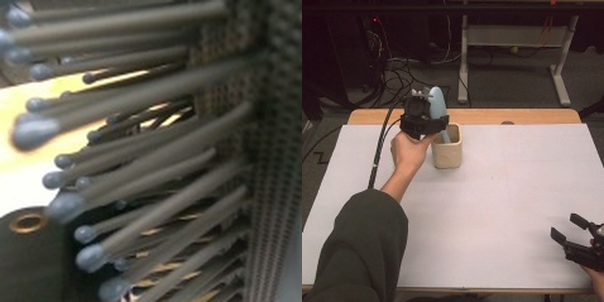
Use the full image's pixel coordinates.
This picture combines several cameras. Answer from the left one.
A string stretched from the point at (64,293) to the point at (39,241) would measure 15mm.
In the real scene, the point at (35,158) and the point at (10,247) are separated by 234mm, point to point.
The distance from the camera to the point at (39,241) is 77mm.
The distance between the lens and the point at (14,154) is 326mm.
The range from the camera to the point at (24,270) is 69mm.
The segment joining the point at (24,270) and the point at (14,154) has a length of 269mm.
